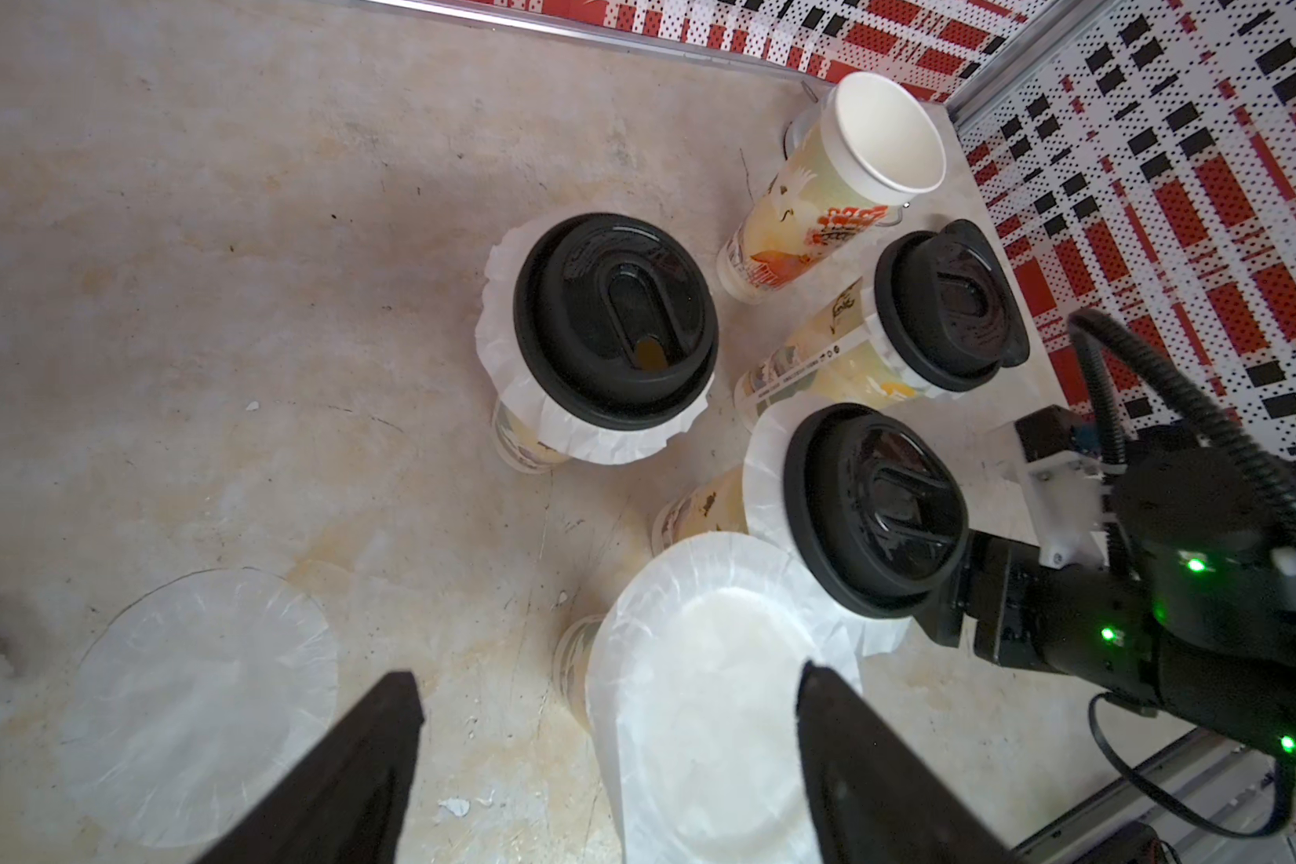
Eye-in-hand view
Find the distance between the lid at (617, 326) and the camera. 20.2 cm
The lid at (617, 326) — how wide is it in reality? 8.1 cm
